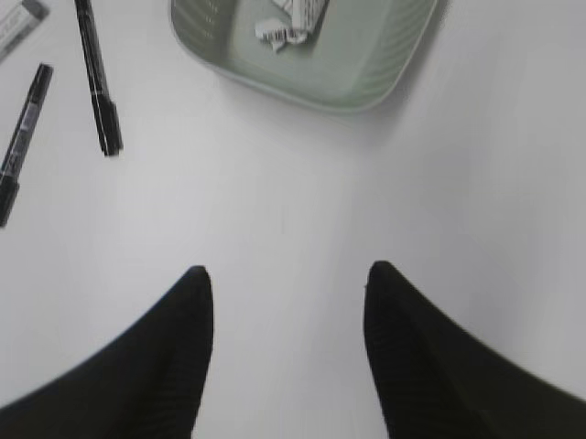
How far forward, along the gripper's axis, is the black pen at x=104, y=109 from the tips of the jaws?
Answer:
25 centimeters.
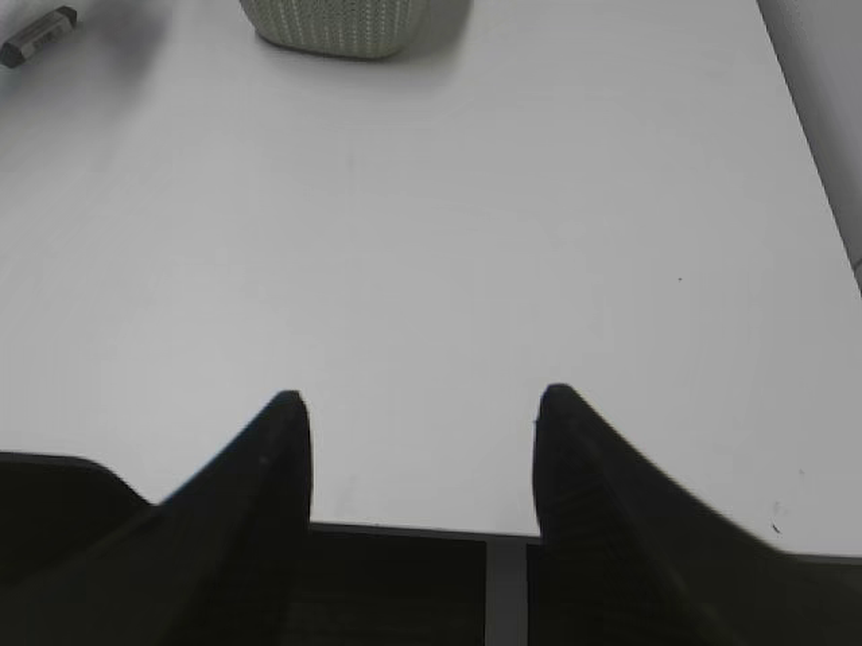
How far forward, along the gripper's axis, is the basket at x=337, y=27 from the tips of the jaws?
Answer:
40 centimeters.
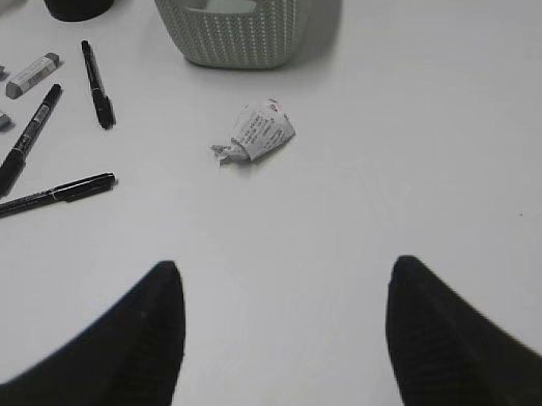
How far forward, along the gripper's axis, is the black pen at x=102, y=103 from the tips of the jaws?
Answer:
38 centimeters.
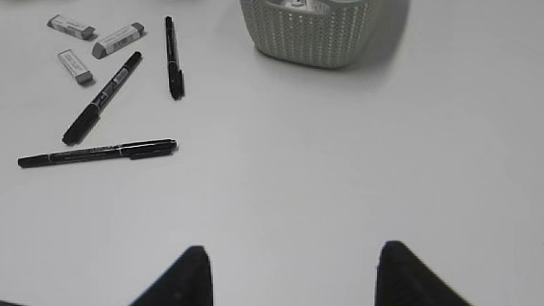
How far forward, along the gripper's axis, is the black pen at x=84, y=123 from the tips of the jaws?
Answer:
34 centimeters.
